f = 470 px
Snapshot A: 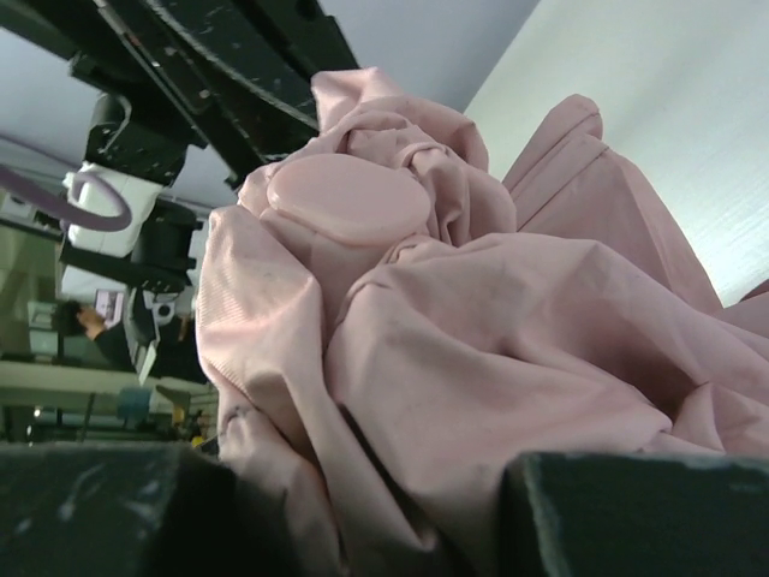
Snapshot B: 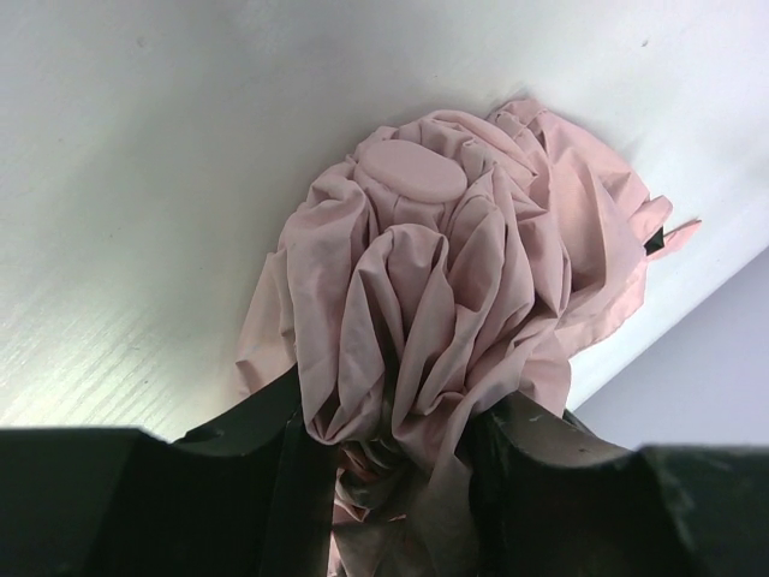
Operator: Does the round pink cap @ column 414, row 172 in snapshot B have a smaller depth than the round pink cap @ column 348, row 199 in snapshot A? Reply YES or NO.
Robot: NO
